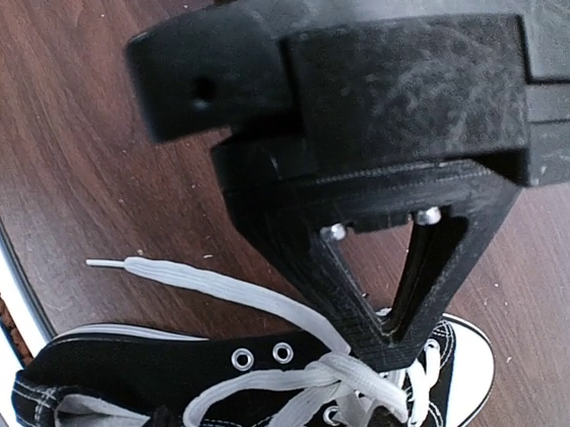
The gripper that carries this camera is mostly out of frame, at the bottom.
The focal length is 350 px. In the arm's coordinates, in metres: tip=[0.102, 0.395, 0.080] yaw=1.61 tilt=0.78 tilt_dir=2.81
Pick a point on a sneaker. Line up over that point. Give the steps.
Sneaker: pixel (243, 416)
Where the gripper would land: (247, 410)
Offset right in the image: about -0.002 m
Offset up in the image: about -0.002 m
Image right, in the arm's axes = (cos(yaw), sin(yaw)) = (cos(1.61), sin(1.61)) = (-0.039, 0.999)
Image up, in the arm's axes = (-sin(yaw), cos(yaw)) = (-0.999, -0.039)
Move = offset right * image right + offset up * image up = -0.002 * (-0.039, 0.999) + (-0.002) * (-0.999, -0.039) = (0.002, -0.002) m
New position = tip + move = (0.102, 0.395) + (0.002, -0.002) = (0.104, 0.393) m
Length of the move = sqrt(0.002^2 + (-0.002)^2) = 0.003 m
Already lined up (within 0.02 m)? 0.003 < 0.02, so yes
